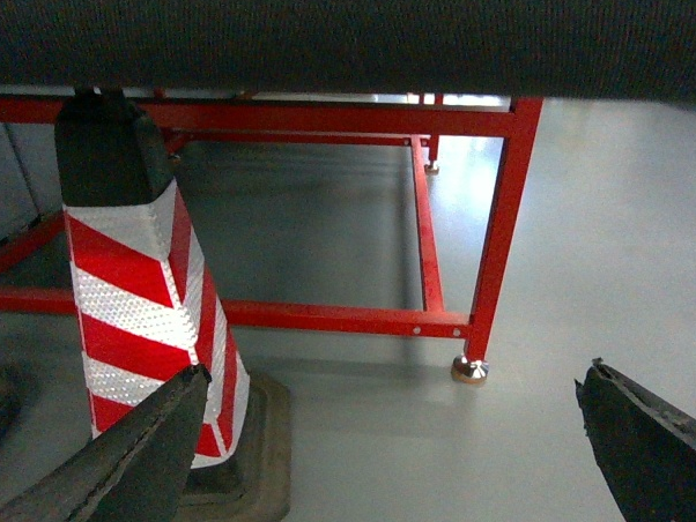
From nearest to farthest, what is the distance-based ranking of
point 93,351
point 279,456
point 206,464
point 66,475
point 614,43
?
point 66,475 < point 614,43 < point 93,351 < point 206,464 < point 279,456

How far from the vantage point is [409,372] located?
1.026 metres

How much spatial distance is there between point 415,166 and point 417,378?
1021 millimetres

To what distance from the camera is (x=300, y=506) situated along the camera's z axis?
0.752m

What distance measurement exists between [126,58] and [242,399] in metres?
0.723

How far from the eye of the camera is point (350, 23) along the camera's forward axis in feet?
0.436

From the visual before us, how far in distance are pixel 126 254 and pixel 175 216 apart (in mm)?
82

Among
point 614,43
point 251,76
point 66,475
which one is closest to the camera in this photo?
point 66,475

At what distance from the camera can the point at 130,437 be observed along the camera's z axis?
0.252 feet

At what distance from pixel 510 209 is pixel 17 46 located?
0.755 m

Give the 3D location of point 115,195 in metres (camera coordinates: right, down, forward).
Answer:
(-0.269, -0.075, 0.535)

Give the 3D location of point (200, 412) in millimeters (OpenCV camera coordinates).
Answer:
(-33, 34, 101)

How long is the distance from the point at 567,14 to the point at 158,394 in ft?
0.449

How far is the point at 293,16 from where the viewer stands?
135mm

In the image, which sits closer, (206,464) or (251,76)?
(251,76)

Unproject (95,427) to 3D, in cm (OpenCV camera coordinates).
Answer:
(-36.2, 24.0, 65.4)

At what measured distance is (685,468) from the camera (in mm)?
69

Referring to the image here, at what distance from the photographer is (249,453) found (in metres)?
0.791

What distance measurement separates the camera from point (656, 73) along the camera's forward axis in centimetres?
13.6

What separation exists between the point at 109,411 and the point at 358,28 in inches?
26.45

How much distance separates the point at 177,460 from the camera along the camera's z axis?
0.289 feet

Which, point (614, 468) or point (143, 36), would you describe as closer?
point (614, 468)

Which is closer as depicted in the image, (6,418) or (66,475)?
(66,475)
